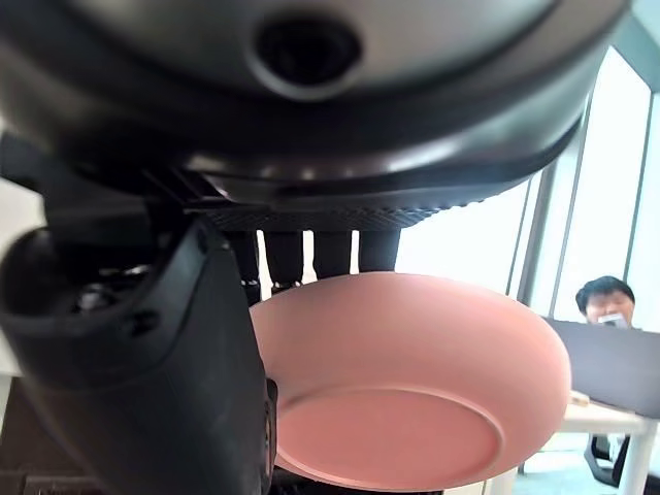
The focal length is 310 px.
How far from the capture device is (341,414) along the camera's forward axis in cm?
13.3

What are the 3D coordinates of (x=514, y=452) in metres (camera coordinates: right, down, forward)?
(0.079, 0.083, 0.133)

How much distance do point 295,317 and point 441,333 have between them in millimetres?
49

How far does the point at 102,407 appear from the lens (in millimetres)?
47

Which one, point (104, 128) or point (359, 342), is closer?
point (104, 128)

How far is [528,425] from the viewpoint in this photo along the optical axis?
0.119 metres

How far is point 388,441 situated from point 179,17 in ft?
0.534

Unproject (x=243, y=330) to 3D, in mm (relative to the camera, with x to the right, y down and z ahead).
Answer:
(-20, 17, 72)

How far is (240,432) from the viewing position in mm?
70

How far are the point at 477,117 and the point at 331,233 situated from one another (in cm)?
6.3

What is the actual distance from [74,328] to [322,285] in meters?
0.071

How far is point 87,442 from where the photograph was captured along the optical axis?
0.051 m

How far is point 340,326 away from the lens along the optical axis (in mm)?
103

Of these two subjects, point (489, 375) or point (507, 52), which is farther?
point (489, 375)

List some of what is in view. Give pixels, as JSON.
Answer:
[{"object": "pink plate", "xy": [411, 403]}]

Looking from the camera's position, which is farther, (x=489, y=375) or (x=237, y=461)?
(x=489, y=375)

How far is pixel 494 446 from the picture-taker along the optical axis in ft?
0.441

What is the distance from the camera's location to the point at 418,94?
1.81 inches
